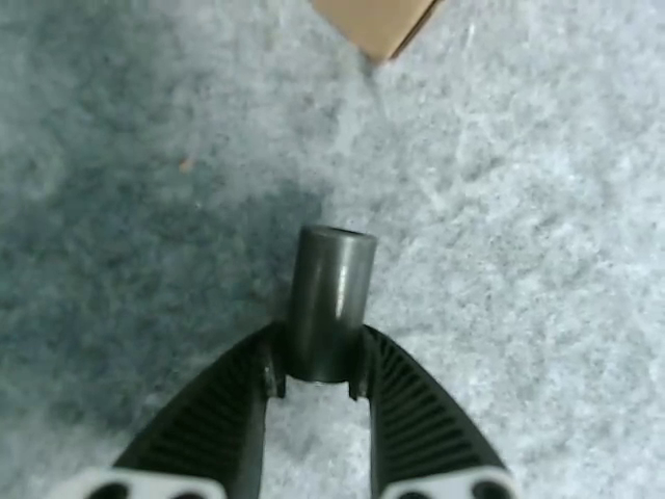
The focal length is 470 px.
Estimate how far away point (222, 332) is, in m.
0.125
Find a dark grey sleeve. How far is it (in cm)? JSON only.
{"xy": [329, 300], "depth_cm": 11.1}
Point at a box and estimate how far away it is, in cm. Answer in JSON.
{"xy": [378, 24], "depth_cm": 13.1}
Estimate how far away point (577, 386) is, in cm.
15.6
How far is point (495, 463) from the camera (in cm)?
8.0
